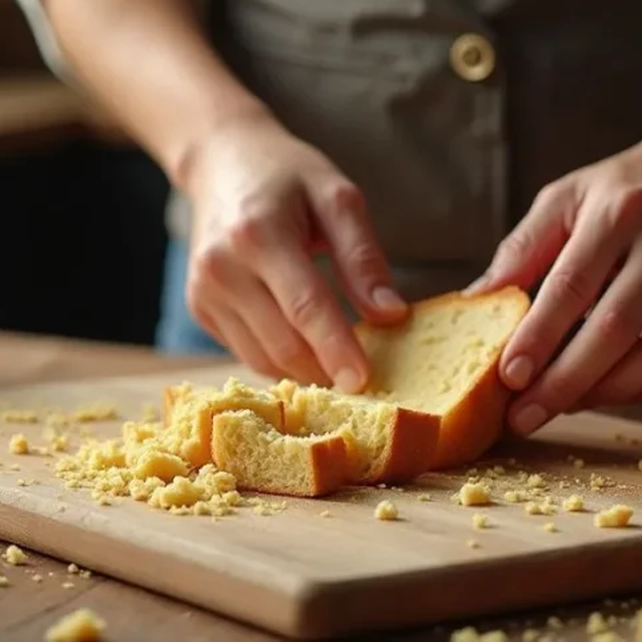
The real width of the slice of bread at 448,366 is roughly 0.1 meters.
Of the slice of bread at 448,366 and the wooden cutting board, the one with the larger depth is the slice of bread.
